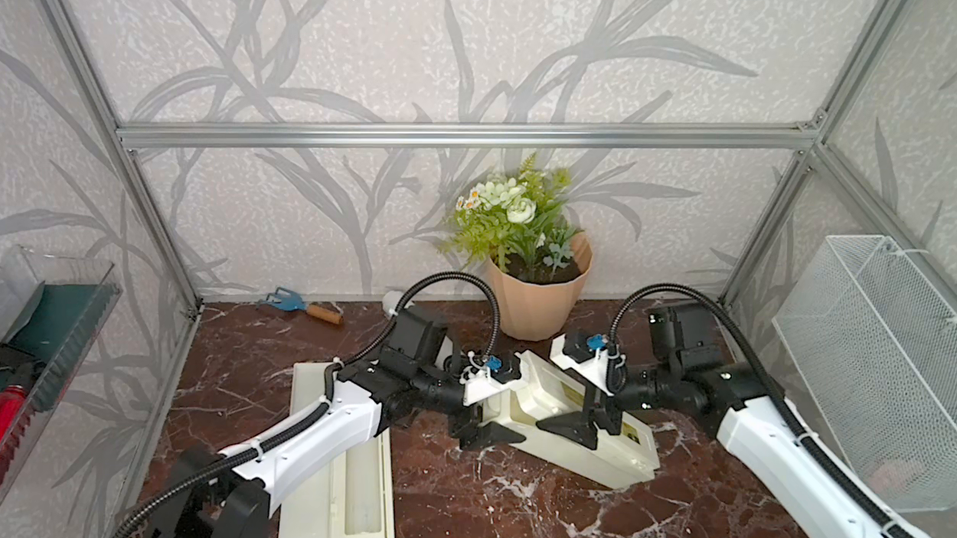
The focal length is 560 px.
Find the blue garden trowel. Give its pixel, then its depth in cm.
(280, 298), 124.4 cm
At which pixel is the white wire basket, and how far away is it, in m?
(916, 402), 0.645 m
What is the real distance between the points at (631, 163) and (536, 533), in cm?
67.7
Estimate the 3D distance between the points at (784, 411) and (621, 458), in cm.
32.9
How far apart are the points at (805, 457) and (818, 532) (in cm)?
6.3
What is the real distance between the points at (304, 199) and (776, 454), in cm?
88.8
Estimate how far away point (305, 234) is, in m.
1.143
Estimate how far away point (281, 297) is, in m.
1.247
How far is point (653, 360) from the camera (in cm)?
66.4
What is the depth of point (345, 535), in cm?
82.1
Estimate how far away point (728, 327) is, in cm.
60.4
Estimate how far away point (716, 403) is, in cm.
56.2
